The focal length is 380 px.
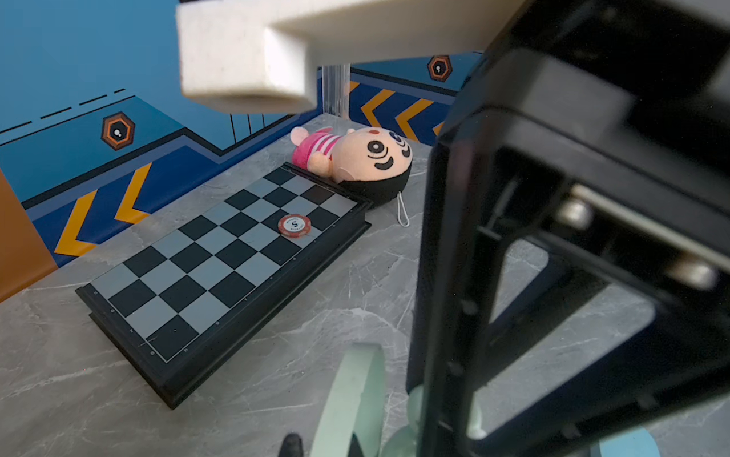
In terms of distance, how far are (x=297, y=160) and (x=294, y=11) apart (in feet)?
1.601

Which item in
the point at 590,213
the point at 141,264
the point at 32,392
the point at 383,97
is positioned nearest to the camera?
the point at 590,213

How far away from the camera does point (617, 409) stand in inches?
3.24

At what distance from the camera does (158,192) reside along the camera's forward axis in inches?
21.80

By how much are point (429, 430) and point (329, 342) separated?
307 millimetres

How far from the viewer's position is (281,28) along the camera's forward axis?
85 mm

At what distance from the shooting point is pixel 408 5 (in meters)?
0.082

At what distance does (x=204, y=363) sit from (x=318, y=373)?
0.351 feet

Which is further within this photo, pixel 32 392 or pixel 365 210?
pixel 365 210

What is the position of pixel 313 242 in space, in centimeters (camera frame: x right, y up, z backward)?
(-6.3, -1.5, -44.0)

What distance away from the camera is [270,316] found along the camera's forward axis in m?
0.399

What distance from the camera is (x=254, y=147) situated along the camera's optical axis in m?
0.699

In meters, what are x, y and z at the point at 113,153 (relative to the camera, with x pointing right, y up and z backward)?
(-0.337, 0.094, -0.476)

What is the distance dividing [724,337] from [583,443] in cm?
3.2

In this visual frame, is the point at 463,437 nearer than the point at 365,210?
Yes

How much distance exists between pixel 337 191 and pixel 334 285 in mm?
134

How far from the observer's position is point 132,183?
20.18 inches

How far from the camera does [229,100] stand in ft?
0.305

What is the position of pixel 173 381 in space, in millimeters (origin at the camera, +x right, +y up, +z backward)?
(-164, -121, -307)

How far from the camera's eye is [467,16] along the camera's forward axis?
0.088 meters

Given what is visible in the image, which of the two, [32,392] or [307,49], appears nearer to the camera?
[307,49]

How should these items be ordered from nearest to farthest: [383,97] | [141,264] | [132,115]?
[141,264]
[132,115]
[383,97]

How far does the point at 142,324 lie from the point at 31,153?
9.57 inches
